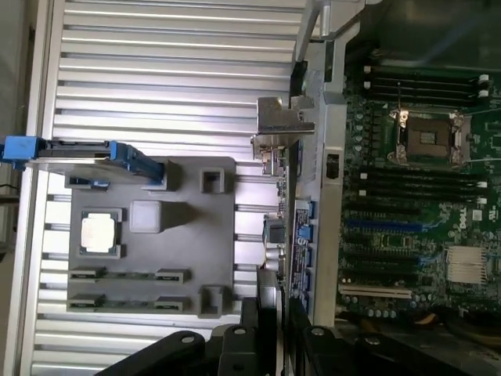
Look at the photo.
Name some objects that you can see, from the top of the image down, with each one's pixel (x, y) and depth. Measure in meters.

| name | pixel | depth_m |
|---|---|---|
| white plastic cube | [145, 216] | 0.270 |
| green motherboard | [421, 229] | 0.390 |
| gray plastic tray | [186, 268] | 0.408 |

